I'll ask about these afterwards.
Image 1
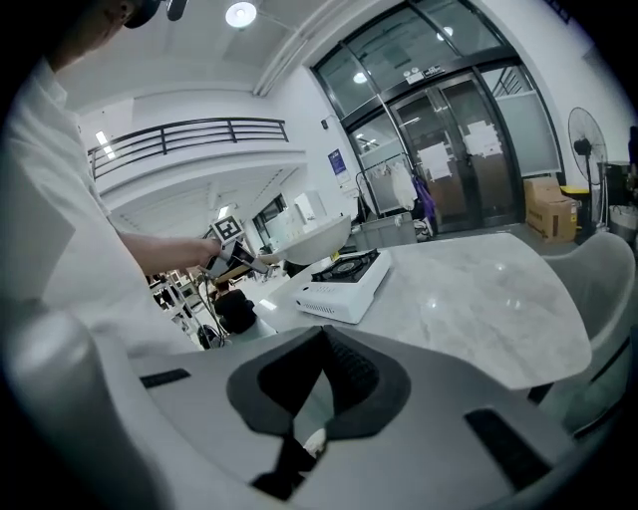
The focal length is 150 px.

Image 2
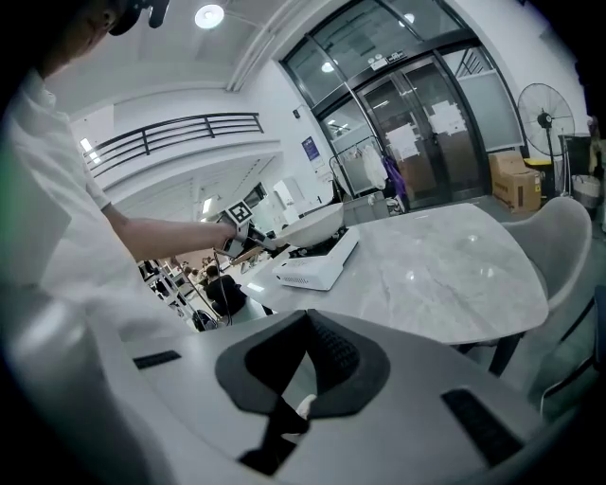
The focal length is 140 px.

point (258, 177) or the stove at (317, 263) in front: the stove at (317, 263)
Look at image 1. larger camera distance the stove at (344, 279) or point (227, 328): point (227, 328)
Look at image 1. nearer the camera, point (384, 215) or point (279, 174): point (384, 215)
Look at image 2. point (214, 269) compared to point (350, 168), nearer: point (214, 269)
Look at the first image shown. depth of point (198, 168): 1.8 m
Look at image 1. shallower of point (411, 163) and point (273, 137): point (411, 163)
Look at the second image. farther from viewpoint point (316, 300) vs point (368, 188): point (368, 188)
